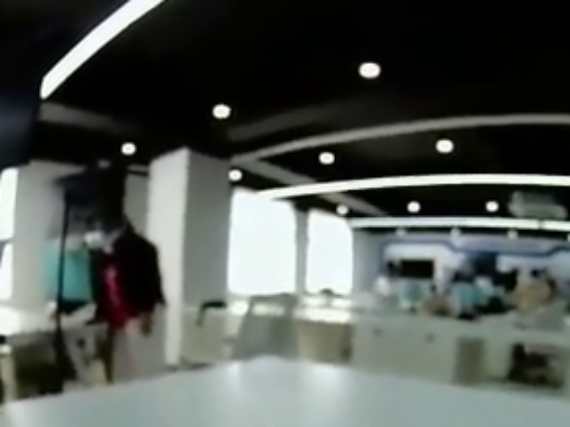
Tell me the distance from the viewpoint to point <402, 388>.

96.8cm

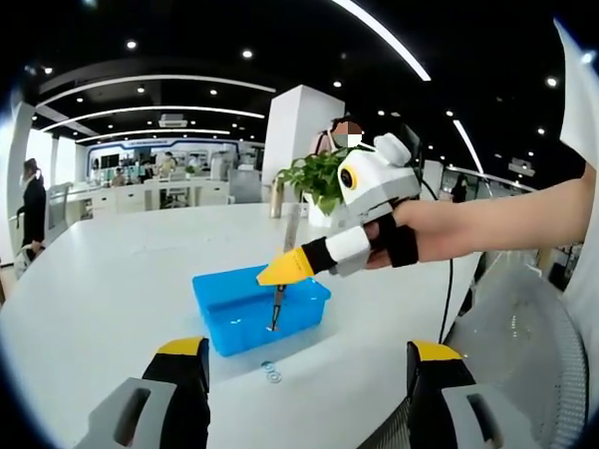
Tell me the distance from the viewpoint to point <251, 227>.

75.1cm

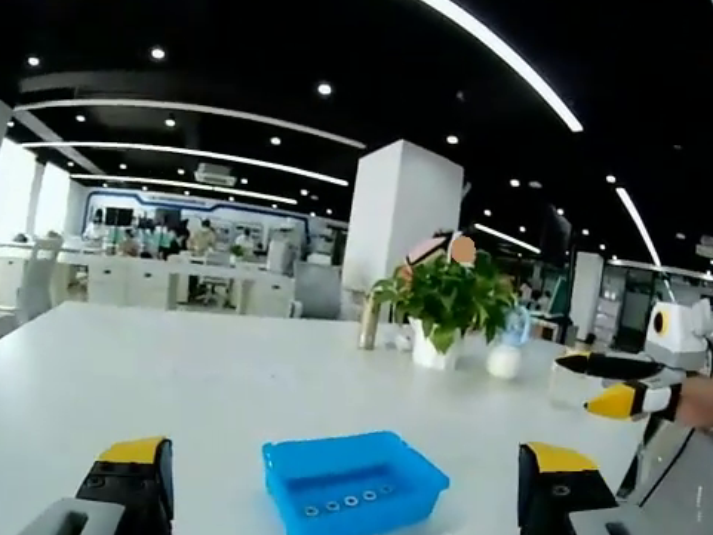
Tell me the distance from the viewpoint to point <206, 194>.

473.5cm

